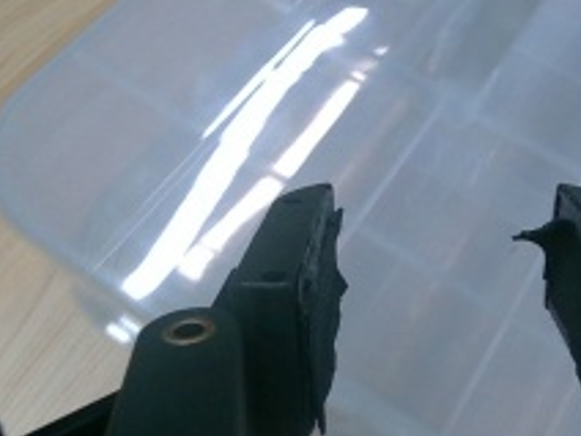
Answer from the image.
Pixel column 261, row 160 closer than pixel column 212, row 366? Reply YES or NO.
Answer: NO.
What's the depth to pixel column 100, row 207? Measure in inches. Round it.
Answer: 14
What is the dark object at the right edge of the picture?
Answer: It is one of the gripper's fingers.
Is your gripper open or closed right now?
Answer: Your gripper is open.
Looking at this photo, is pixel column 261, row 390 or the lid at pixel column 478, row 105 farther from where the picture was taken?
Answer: lid at pixel column 478, row 105
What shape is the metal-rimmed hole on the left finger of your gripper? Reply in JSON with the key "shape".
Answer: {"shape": "round"}
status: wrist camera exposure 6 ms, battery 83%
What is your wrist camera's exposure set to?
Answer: The wrist camera's exposure is 6 ms.
